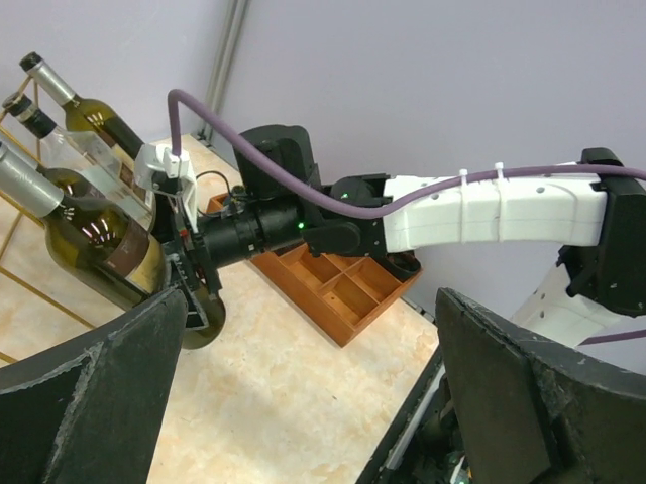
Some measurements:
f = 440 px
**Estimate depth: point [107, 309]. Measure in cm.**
roughly 59.0 centimeters

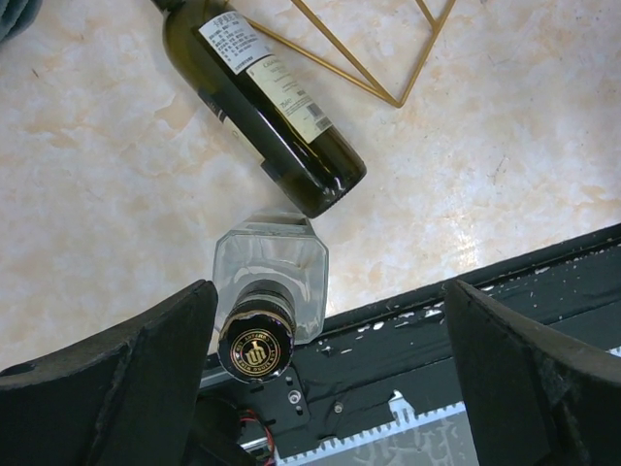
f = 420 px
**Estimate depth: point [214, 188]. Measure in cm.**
roughly 42.4 centimeters

